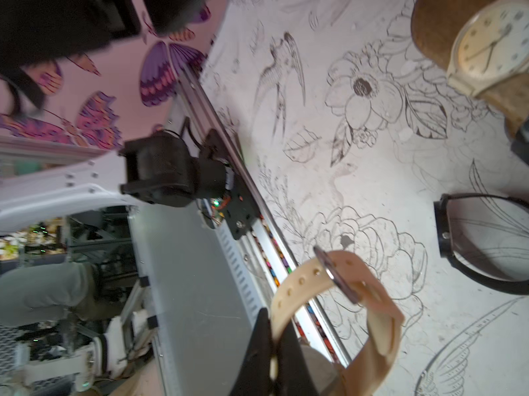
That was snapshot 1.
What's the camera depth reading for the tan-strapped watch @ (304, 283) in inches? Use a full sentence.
Looking through the camera, the tan-strapped watch @ (304, 283) is about 3.1 inches away.

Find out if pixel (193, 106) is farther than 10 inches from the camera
Yes.

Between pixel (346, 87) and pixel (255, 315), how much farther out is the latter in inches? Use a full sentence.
The camera's distance to pixel (255, 315) is greater than its distance to pixel (346, 87) by 4.1 inches.

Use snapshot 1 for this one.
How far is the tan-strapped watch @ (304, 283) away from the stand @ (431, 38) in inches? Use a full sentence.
From the tan-strapped watch @ (304, 283) to the stand @ (431, 38) it is 5.6 inches.

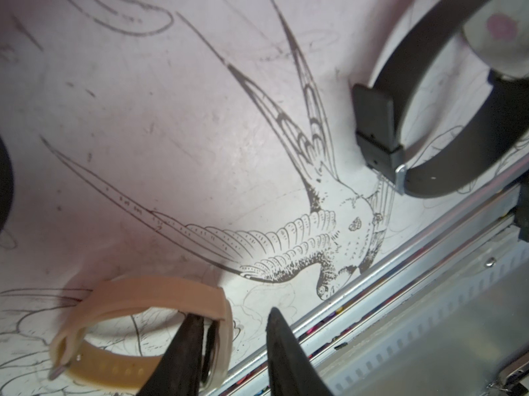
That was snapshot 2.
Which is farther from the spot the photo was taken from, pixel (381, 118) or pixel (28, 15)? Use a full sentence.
Comparing pixel (381, 118) with pixel (28, 15), the object at greater depth is pixel (381, 118).

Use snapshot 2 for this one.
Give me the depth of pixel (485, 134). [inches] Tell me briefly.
Pixel (485, 134) appears at a camera distance of 4.1 inches.

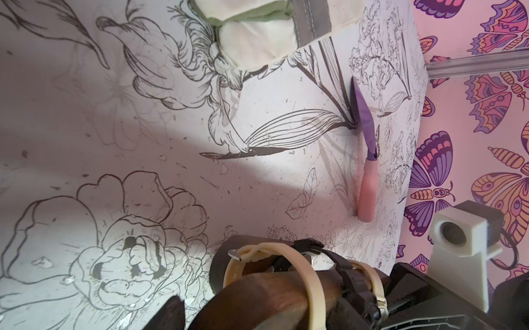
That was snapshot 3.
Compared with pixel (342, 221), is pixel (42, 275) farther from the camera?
No.

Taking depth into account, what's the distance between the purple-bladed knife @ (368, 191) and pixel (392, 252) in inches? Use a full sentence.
Taking depth into account, the purple-bladed knife @ (368, 191) and pixel (392, 252) are 15.4 inches apart.

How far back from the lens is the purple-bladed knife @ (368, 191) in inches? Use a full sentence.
The image puts the purple-bladed knife @ (368, 191) at a depth of 14.5 inches.

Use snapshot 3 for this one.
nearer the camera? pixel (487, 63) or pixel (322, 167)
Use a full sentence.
Checking pixel (487, 63) against pixel (322, 167), the one with less depth is pixel (322, 167).

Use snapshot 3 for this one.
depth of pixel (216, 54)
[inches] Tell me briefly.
Pixel (216, 54) lies at roughly 6.4 inches from the camera.

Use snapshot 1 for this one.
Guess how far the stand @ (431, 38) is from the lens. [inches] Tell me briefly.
The scene depth at the stand @ (431, 38) is 4.7 inches.

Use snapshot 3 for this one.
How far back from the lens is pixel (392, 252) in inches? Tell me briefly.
The depth of pixel (392, 252) is 25.5 inches.

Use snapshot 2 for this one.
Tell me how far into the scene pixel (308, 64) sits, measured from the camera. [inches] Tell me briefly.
Pixel (308, 64) has a depth from the camera of 3.3 inches.

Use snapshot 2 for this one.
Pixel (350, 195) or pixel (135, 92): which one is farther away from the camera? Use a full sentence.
Comparing pixel (135, 92) and pixel (350, 195), the more distant object is pixel (350, 195).

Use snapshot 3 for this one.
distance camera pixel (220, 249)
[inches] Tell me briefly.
The z-distance from the camera to pixel (220, 249) is 7.1 inches.

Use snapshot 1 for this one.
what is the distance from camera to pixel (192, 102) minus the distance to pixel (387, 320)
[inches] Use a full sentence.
Subtracting the depth of pixel (387, 320) from that of pixel (192, 102) gives 16.1 inches.

